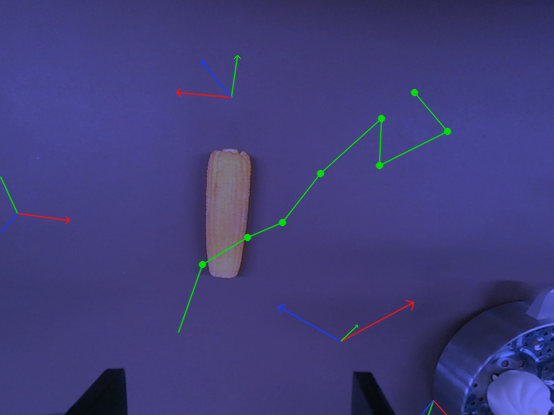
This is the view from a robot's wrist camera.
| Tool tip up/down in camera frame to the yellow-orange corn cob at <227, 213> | up |
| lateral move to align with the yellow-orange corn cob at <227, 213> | 3.4 centimetres left |
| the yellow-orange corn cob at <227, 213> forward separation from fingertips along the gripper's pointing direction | 29.1 centimetres |
